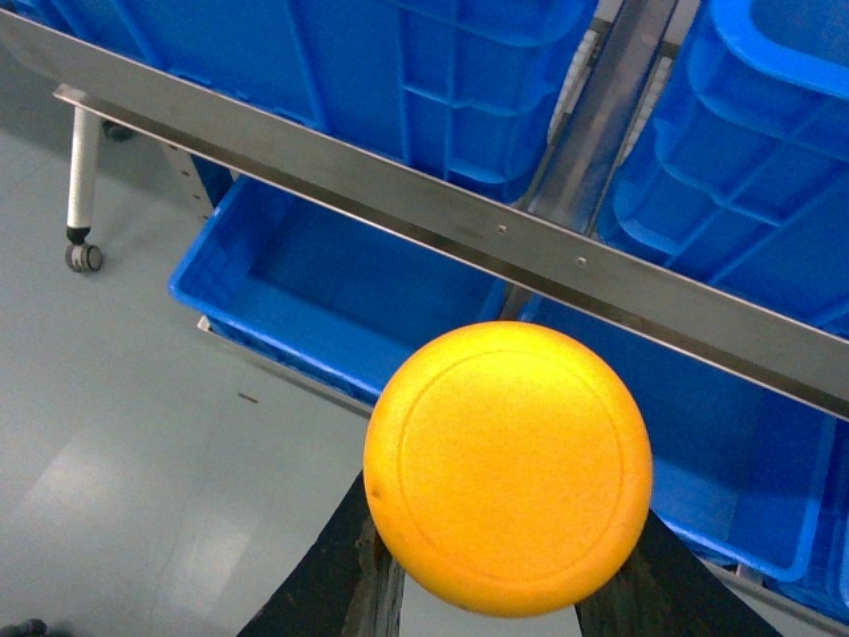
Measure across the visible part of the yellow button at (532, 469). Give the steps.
Physical span ≈ 3.7 cm
Edges: (364, 469), (652, 469)
Span in the image = 652 − 364 = 288 px
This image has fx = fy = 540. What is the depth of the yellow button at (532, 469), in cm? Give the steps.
Depth = focal length × physical span / span in the image = 540 × 3.7 / 288 = 6.9 cm
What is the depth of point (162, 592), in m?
0.875
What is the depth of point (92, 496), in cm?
93.0
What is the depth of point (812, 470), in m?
0.659
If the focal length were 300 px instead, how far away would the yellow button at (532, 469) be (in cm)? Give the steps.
Depth = focal length × physical span / span in the image = 300 × 3.7 / 288 = 3.9 cm
